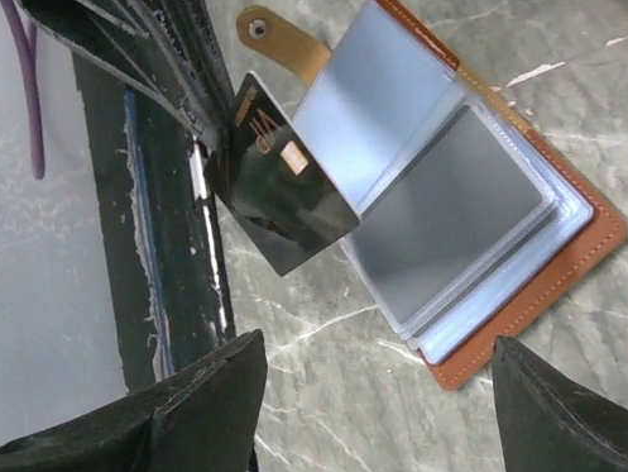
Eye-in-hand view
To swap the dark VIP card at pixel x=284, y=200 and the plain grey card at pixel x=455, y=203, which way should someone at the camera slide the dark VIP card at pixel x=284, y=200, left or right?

right

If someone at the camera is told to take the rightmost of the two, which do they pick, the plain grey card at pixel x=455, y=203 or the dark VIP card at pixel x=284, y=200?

the plain grey card

